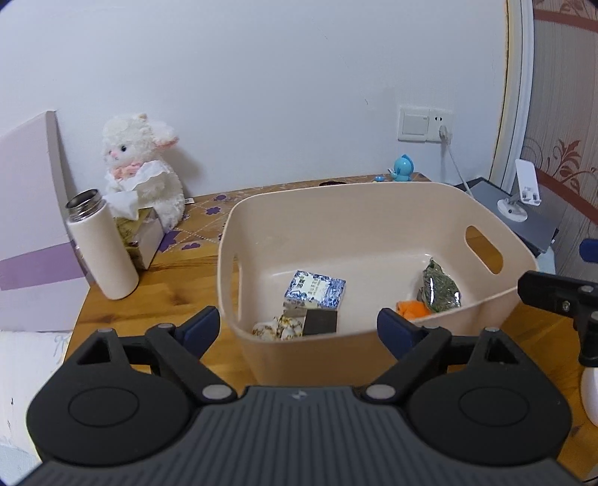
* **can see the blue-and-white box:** yes
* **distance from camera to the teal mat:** no teal mat in view
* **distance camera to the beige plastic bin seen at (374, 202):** 13.7 inches
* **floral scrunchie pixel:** not in the image
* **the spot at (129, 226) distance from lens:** 15.0 inches
